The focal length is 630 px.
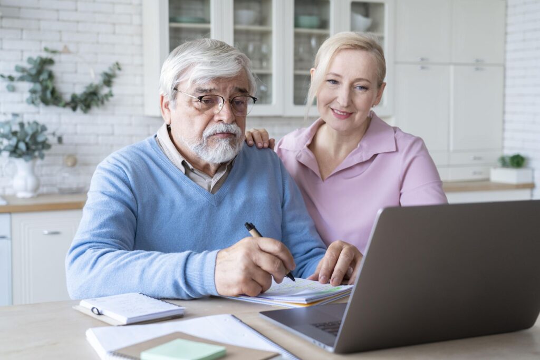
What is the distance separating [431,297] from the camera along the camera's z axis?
110 cm

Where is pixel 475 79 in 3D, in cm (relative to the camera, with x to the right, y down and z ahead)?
(165, -81, 506)

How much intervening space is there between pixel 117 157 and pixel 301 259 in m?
0.66

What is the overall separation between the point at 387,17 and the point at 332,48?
253 centimetres

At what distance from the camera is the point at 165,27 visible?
13.3 feet

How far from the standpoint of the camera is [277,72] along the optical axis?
4406 millimetres

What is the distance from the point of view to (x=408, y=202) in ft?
7.36

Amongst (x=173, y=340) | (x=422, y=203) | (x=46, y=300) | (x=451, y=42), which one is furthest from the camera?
(x=451, y=42)

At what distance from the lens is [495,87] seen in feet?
16.9

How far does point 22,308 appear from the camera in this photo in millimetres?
1383

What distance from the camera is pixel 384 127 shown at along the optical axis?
241 centimetres

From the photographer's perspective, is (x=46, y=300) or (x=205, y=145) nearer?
(x=205, y=145)

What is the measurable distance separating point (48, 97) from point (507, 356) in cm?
357

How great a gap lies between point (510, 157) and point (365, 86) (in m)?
3.06

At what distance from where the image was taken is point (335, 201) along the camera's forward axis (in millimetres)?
2312

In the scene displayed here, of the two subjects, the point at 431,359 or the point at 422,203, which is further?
the point at 422,203

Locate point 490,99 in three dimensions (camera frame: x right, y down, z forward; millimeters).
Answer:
(1803, -655, 5141)

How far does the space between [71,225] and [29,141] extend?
2.03 feet

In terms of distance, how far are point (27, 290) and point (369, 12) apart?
3.03m

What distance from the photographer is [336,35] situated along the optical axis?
2354 mm

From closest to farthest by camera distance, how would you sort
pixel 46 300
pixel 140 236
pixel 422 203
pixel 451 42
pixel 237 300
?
pixel 237 300 < pixel 140 236 < pixel 422 203 < pixel 46 300 < pixel 451 42

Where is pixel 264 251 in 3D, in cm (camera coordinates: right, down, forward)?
(-1, 16, 140)
